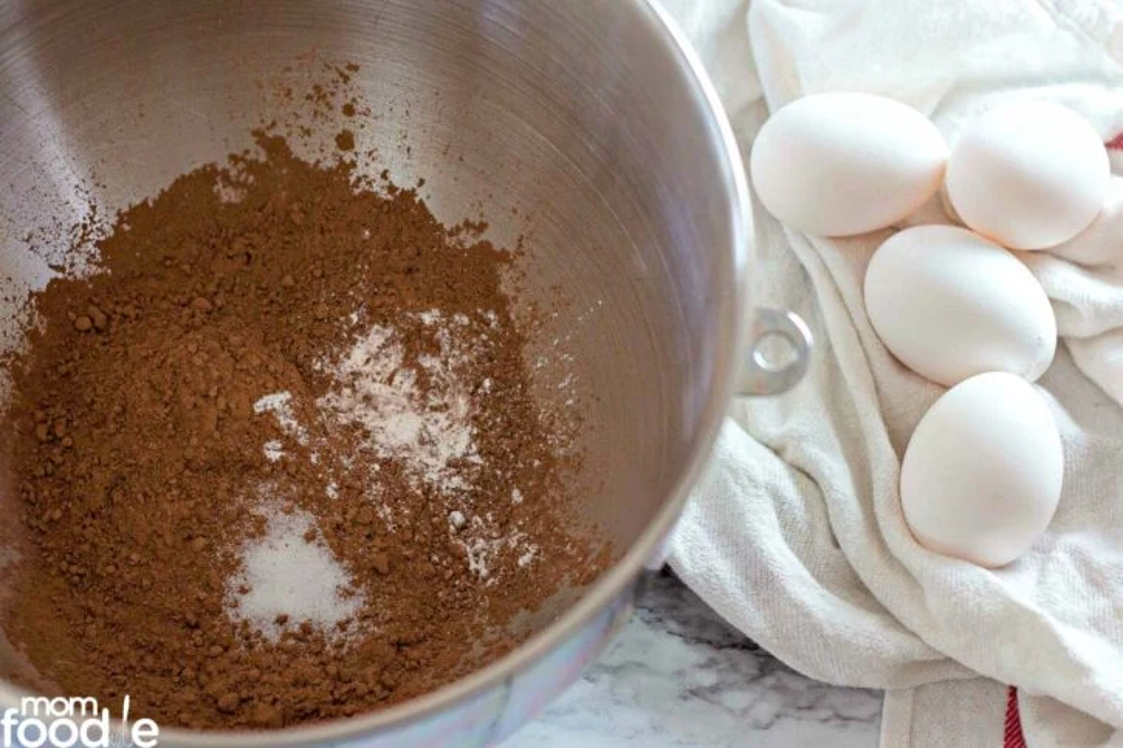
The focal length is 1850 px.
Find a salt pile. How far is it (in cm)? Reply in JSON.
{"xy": [290, 579], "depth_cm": 51.2}
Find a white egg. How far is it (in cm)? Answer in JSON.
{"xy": [846, 163], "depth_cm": 55.1}
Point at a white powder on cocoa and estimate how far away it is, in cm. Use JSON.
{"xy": [406, 404], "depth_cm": 54.6}
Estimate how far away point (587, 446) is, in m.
0.526
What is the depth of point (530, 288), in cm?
55.6
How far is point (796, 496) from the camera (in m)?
0.547
